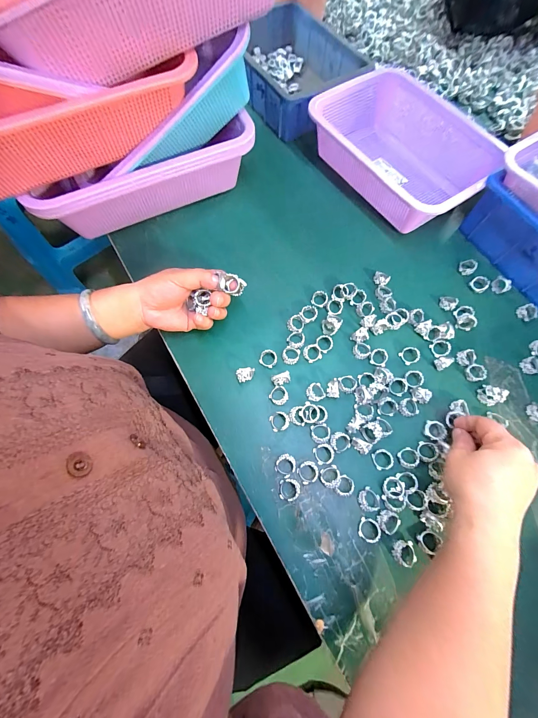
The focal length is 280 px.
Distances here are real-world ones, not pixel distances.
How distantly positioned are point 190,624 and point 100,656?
44mm

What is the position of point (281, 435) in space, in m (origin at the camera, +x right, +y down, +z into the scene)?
(0.014, 0.089, 0.327)

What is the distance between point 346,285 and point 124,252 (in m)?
0.322

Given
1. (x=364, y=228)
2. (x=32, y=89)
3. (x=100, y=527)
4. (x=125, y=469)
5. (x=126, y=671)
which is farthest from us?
(x=364, y=228)

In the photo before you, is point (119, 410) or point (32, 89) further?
point (32, 89)

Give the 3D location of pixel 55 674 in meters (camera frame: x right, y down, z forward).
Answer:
(-0.089, 0.130, 0.116)

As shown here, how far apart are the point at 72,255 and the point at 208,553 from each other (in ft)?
3.962

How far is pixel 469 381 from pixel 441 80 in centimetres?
61.6

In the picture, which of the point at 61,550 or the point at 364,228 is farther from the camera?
the point at 364,228

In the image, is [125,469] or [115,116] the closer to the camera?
[125,469]

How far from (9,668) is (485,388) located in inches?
17.37

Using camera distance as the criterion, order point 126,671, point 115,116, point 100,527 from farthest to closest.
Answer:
point 115,116 → point 100,527 → point 126,671

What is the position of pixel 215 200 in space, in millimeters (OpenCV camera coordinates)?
(-84, -250, 441)

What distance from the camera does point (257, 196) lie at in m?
0.451

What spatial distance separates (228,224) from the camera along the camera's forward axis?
430 millimetres

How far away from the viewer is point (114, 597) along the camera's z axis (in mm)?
141

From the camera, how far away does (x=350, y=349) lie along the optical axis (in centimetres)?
36.7

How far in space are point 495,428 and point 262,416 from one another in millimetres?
231

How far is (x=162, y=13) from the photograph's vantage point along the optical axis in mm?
243

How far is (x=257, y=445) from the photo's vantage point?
1.052ft

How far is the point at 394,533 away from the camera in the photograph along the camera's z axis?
0.298 metres

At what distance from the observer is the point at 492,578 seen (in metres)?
0.202

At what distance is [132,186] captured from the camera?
339 millimetres
